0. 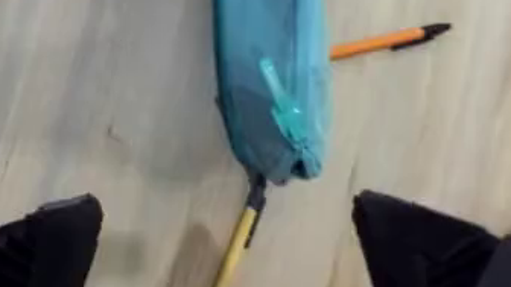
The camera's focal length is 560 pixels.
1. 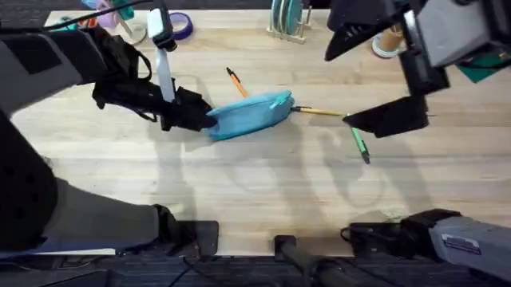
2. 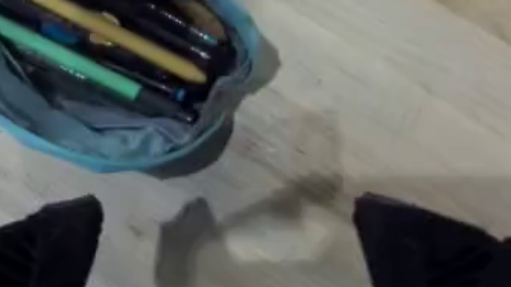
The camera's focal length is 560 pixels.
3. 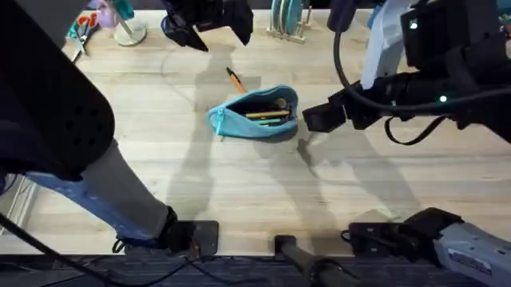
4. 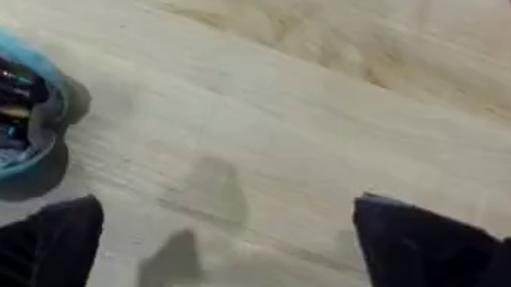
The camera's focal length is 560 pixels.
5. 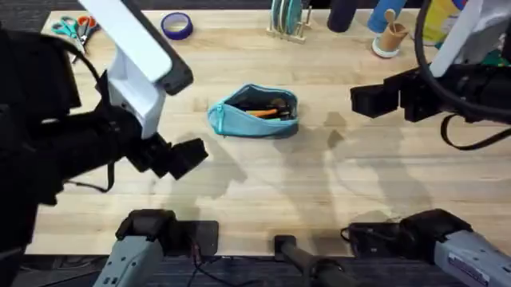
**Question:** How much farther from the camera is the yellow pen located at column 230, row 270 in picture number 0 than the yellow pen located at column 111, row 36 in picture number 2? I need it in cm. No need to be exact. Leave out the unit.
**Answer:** 12

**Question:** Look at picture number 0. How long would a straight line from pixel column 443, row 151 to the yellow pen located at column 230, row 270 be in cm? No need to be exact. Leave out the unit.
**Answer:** 23

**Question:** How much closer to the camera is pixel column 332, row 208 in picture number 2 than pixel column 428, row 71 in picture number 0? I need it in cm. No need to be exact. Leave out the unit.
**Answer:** 19

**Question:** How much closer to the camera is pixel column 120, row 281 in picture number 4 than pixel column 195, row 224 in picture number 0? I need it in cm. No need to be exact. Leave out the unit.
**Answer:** 6

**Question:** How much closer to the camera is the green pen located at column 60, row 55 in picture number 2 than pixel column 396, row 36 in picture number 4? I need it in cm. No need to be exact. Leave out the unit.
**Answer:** 11

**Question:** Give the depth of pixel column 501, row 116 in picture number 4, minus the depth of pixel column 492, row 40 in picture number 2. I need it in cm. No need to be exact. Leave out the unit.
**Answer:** 9

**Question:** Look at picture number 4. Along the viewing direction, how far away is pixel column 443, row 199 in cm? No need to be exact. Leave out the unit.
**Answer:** 40

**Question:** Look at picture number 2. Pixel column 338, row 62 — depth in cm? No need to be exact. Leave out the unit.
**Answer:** 34

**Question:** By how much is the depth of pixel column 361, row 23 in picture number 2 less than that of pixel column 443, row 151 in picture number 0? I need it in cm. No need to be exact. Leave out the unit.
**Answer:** 19

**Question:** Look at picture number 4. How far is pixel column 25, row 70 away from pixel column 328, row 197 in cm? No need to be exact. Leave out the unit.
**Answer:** 23

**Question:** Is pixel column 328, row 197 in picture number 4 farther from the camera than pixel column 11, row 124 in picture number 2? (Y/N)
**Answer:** Y.

